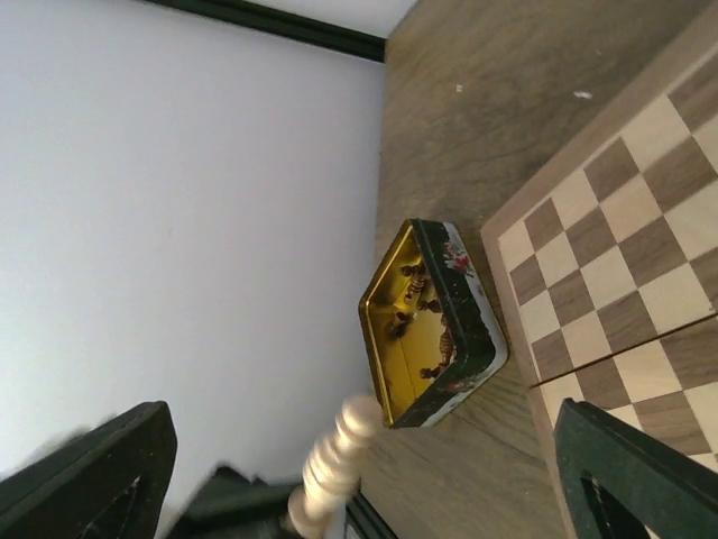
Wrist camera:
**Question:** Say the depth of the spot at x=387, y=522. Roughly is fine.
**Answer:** 0.57 m.

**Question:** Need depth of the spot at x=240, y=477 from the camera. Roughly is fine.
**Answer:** 0.23 m.

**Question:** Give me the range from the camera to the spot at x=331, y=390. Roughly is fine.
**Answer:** 0.72 m.

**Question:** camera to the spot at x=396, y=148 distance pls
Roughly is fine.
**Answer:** 0.63 m.

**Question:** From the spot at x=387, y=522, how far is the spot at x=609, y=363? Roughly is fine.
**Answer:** 0.43 m.

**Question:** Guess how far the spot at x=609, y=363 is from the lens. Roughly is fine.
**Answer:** 0.26 m.

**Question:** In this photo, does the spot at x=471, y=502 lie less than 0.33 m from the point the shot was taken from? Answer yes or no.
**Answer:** No.

